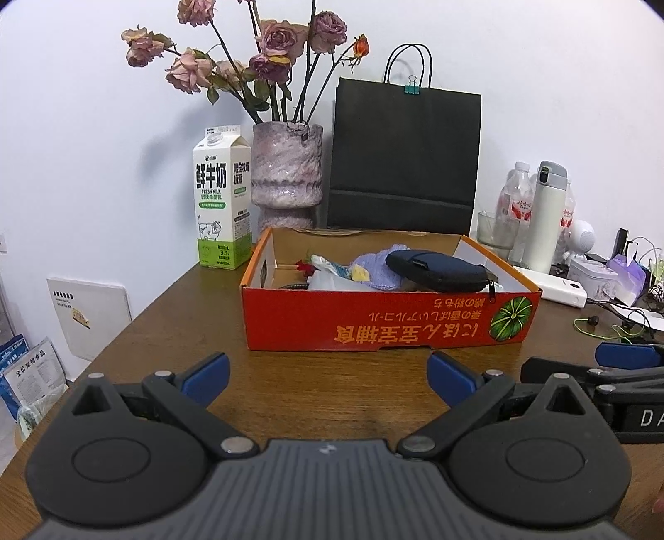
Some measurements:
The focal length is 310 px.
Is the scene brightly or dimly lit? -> The scene is brightly and fairly evenly lit.
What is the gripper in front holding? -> Nothing, it's empty
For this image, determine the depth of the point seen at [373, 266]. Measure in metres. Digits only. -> 0.415
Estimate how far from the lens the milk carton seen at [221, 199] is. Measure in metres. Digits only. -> 0.450
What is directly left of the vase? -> A milk carton
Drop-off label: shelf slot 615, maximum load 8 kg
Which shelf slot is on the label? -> The label gives shelf slot 615.
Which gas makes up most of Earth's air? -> Nitrogen
